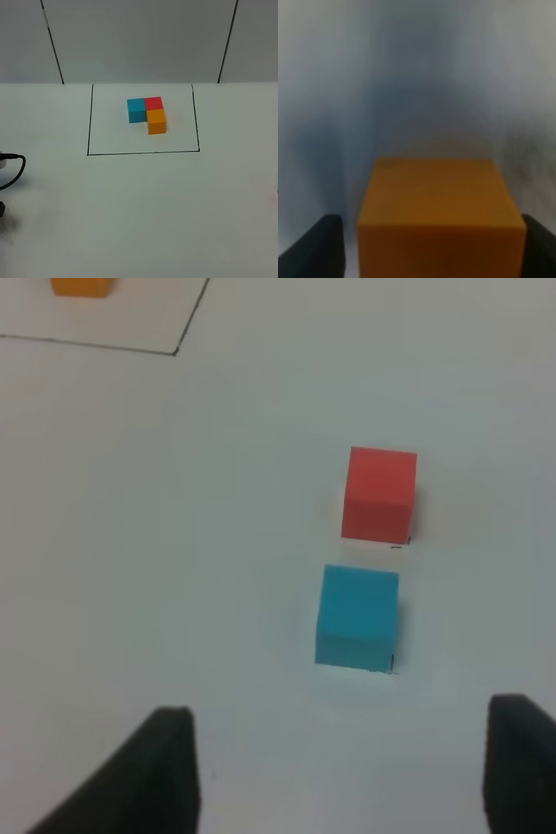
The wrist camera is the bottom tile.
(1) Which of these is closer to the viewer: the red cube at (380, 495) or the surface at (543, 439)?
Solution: red cube at (380, 495)
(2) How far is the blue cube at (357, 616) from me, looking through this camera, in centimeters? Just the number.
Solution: 36.7
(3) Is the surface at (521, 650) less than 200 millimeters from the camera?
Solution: no
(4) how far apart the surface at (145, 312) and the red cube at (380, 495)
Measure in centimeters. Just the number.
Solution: 27.8
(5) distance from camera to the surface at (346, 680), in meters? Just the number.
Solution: 0.388
